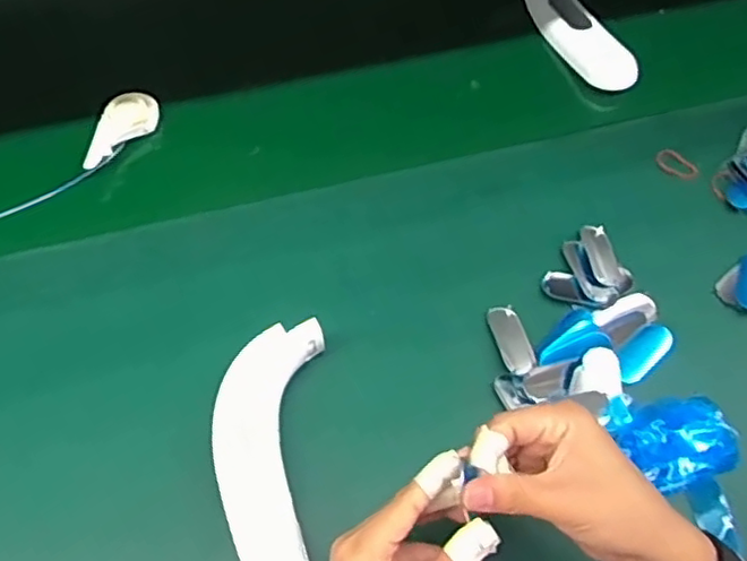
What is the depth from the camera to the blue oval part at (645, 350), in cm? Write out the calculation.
Opposite edges: (621, 378), (672, 333)
True span parallel to the image plane ≈ 5.1 cm
Apparent span = √((672 - 621)² + (378 - 333)²) = 68 px
Focal length ≈ 700 px
Distance = focal length × true span / apparent span = 700 × 5.1 / 68 = 52.5 cm
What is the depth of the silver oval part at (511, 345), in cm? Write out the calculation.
Opposite edges: (497, 307), (525, 374)
True span parallel to the image plane ≈ 5.5 cm
Apparent span = √((525 - 497)² + (374 - 307)²) = 73 px
Distance = focal length × true span / apparent span = 700 × 5.5 / 73 = 52.7 cm
